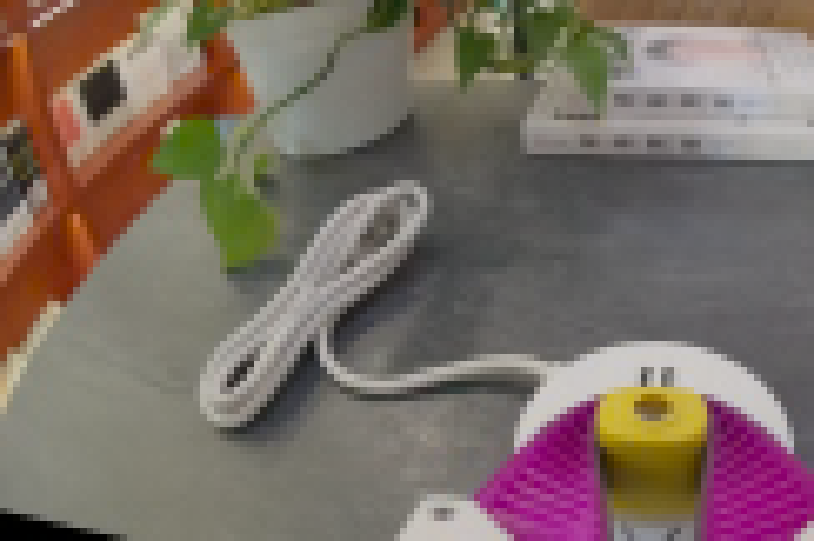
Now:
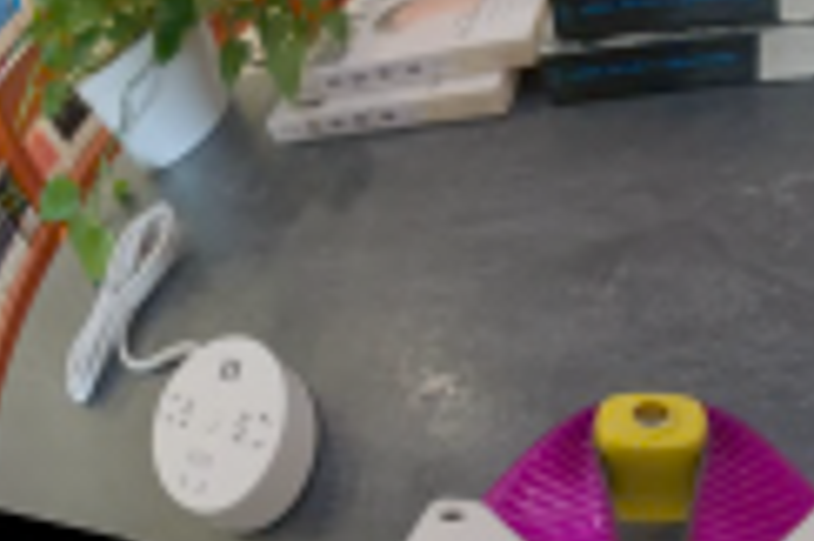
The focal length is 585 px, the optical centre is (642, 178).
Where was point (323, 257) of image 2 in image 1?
[670, 272]
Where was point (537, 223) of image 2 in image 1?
out of view
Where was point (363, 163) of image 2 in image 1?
[667, 187]
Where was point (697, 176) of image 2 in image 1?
out of view
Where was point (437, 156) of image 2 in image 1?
[756, 190]
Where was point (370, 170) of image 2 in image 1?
[680, 194]
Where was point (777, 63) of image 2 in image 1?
out of view
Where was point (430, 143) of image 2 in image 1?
[740, 177]
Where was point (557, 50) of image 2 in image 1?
out of view
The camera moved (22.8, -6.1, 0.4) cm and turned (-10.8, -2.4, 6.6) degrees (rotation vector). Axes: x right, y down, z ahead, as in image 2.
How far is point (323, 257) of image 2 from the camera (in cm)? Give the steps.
Match in image 1: (670, 272)
Lens distortion: too large to triangulate
Depth ≈ 32.1 cm
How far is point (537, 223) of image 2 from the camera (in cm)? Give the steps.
Match in image 1: out of view, so can't triangulate
Depth ≈ 32.0 cm
